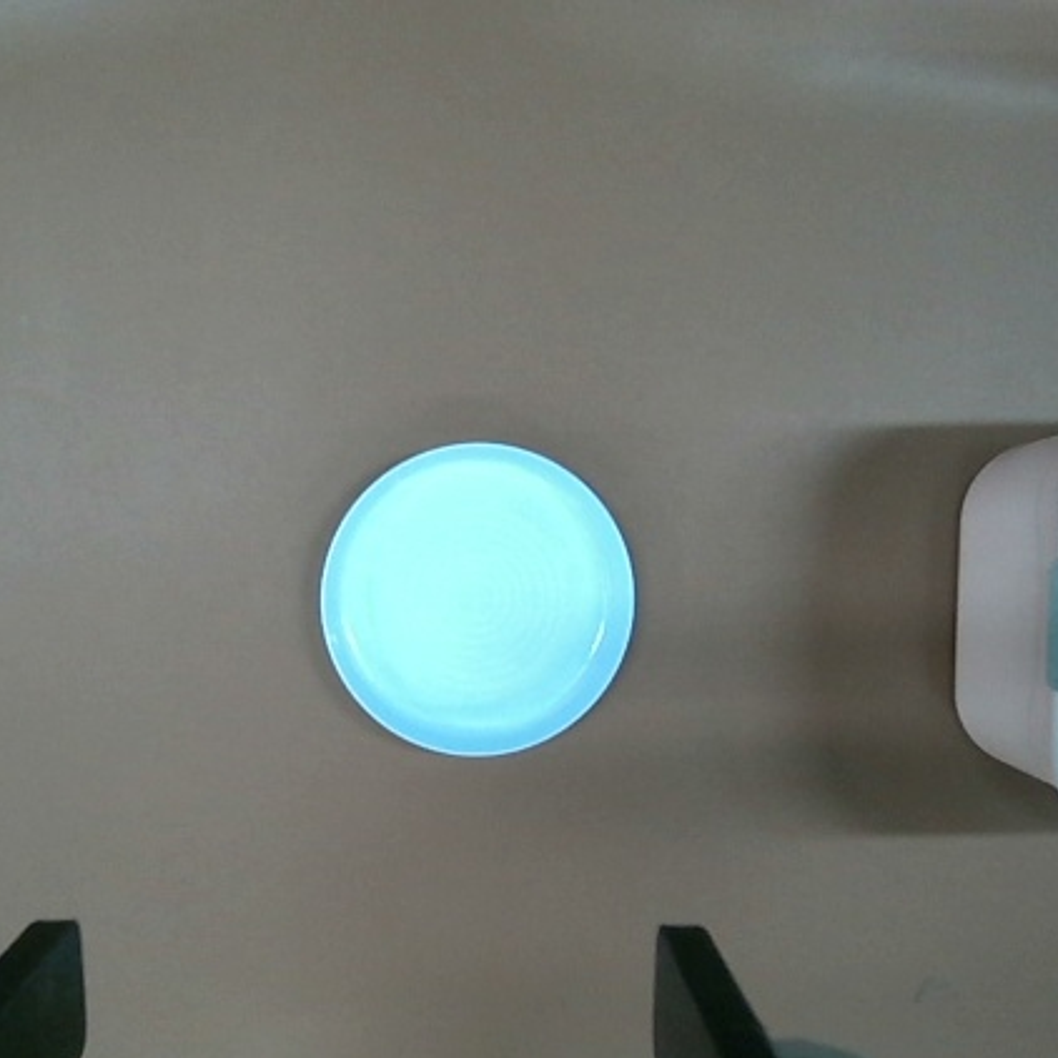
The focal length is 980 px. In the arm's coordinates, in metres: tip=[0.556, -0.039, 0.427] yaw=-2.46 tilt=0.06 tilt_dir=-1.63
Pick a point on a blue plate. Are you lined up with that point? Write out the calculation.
Blue plate: pixel (477, 595)
Where the gripper would land: (384, 686)
Gap right in the image ~ 0.058 m
Gap up in the image ~ 0.054 m
Image right, in the arm's axes = (cos(yaw), sin(yaw)) = (cos(-2.46), sin(-2.46)) = (-0.777, -0.630)
Image up, in the arm's axes = (-sin(yaw), cos(yaw)) = (0.630, -0.777)
Move = gap right * image right + gap up * image up = 0.058 * (-0.777, -0.630) + 0.054 * (0.630, -0.777) = (-0.011, -0.078) m
Target = tip + move = (0.556, -0.039) + (-0.011, -0.078) = (0.545, -0.117) m
Length of the move = sqrt((-0.011)**2 + (-0.078)**2) = 0.079 m
Lined up (within 0.02 m)? 0.079 >= 0.02, so no
